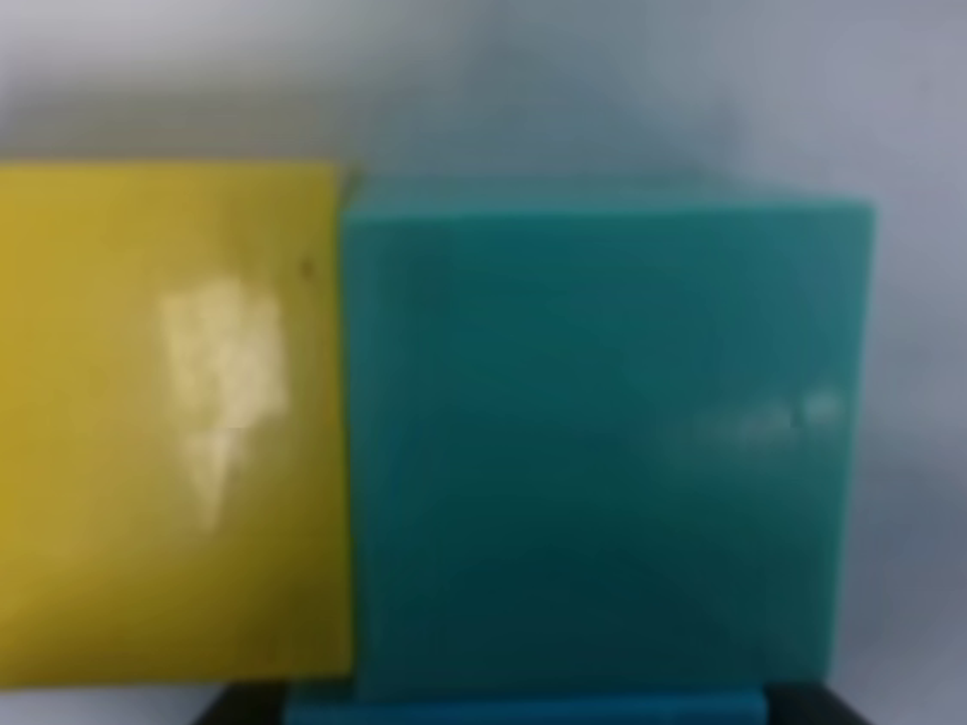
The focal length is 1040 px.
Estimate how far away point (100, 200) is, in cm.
7.7
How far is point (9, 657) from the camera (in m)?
0.086
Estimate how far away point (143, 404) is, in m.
0.081
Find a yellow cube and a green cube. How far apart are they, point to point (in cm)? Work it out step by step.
Yellow cube: pixel (127, 426), depth ≈ 8.1 cm
Green cube: pixel (598, 435), depth ≈ 8.3 cm
Gap in the image plane ≈ 3.7 cm
Depth gap = 8.3 - 8.1 = 0.2 cm
Straight-line distance = √(gap in the image plane² + depth gap²) = √(3.7² + 0.2²) = 3.7 cm
